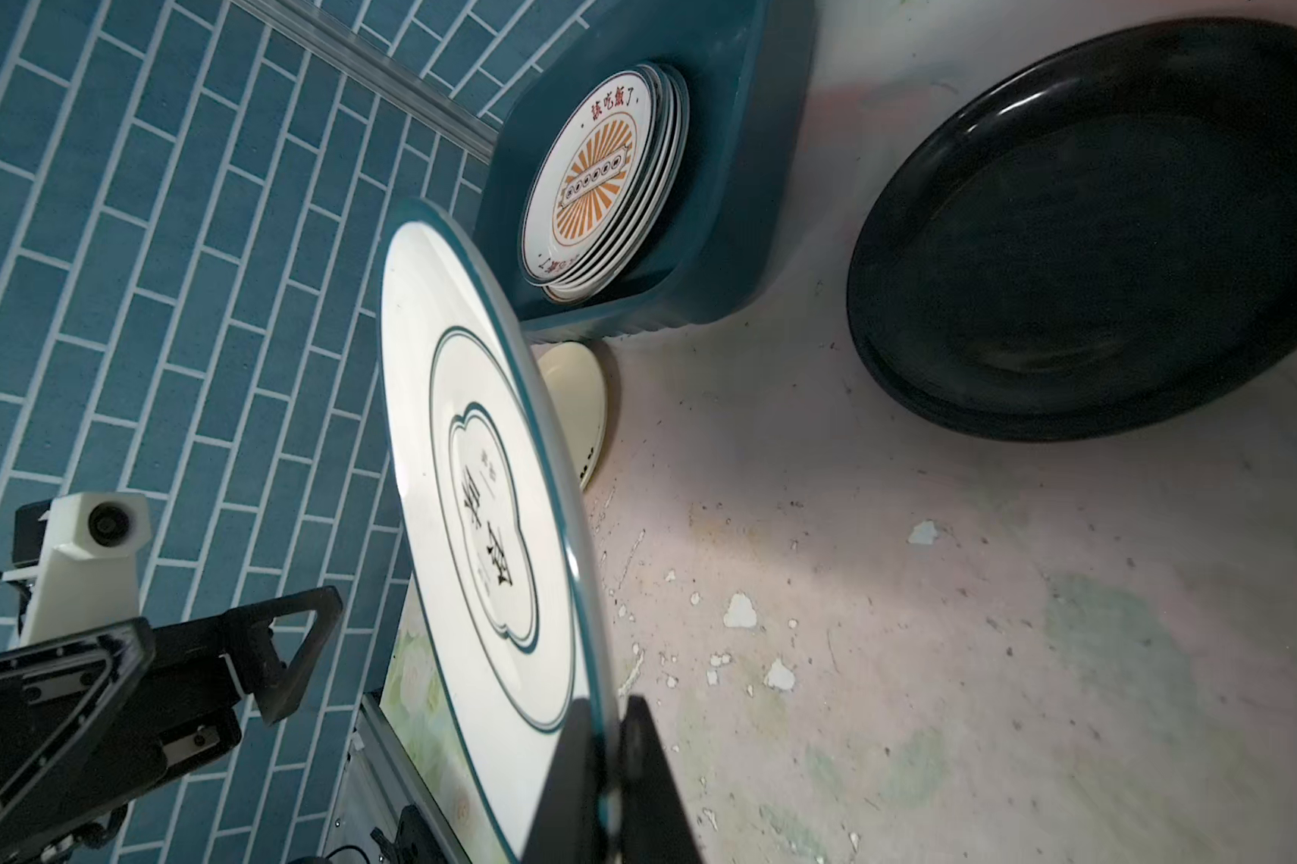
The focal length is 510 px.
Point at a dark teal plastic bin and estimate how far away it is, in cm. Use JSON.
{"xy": [718, 16], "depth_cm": 37.8}
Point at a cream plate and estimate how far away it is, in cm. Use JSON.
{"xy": [496, 527], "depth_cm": 16.1}
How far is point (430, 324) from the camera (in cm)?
17.1
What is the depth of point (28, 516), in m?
0.239
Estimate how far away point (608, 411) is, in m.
0.410
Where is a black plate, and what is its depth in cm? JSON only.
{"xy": [1082, 274], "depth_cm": 19.6}
